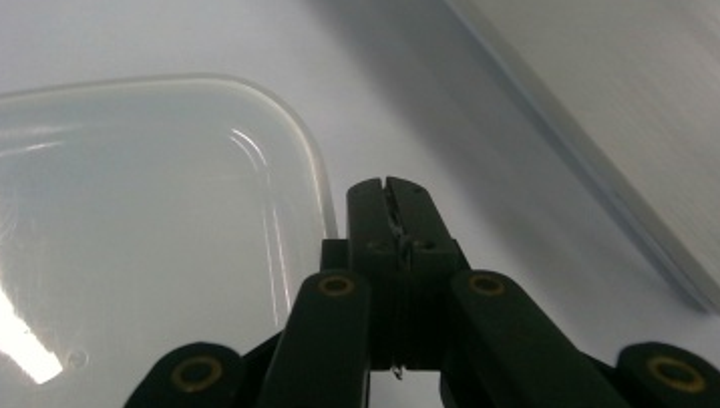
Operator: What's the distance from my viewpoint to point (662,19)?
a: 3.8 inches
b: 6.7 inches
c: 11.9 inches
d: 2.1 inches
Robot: b
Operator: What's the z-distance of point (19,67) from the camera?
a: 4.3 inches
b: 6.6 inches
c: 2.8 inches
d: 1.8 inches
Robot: b
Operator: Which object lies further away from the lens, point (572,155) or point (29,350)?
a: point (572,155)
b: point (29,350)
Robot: a
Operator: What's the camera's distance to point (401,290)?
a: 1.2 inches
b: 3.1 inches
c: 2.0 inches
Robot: b
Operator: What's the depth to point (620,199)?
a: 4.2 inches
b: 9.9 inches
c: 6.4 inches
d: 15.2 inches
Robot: c
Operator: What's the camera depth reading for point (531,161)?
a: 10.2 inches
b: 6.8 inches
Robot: b
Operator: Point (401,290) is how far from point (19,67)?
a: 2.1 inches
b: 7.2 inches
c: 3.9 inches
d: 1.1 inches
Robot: b
